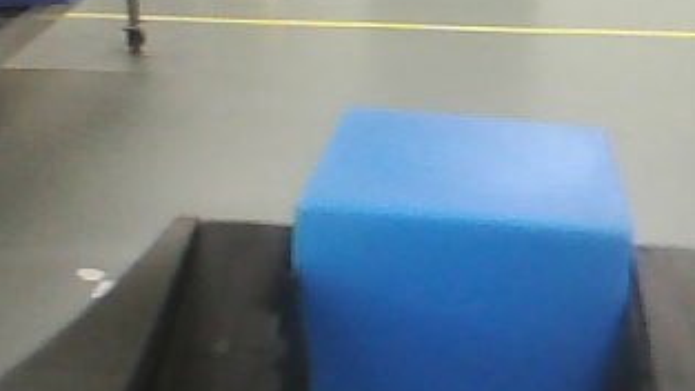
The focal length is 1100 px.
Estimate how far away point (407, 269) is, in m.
0.104
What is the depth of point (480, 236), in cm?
10.4
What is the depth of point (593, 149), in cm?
11.8
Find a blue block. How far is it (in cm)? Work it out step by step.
Pixel: (462, 243)
Edge pixels: (304, 299), (618, 327)
Span in the image = √((618 − 304)² + (327 − 299)²) = 315 px
Actual span ≈ 3.0 cm
Distance = focal length × actual span ÷ span in the image = 1100 × 3.0 ÷ 315 = 10.5 cm
